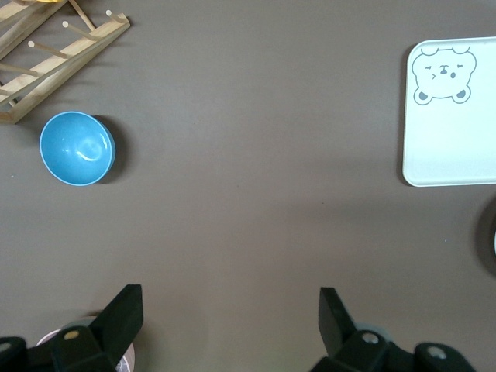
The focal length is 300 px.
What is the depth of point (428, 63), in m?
0.55
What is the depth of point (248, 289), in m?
0.64
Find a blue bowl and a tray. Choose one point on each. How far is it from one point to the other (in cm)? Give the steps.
Blue bowl: pixel (76, 143), depth ≈ 57.3 cm
Tray: pixel (450, 105), depth ≈ 56.0 cm
Difference in the image plane ≈ 71.5 cm
Depth difference = 57.3 - 56.0 = 1.3 cm
Total distance = √(difference in the image plane² + depth difference²) = √(71.5² + 1.3²) = 71.5 cm
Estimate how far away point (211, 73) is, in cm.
56.2
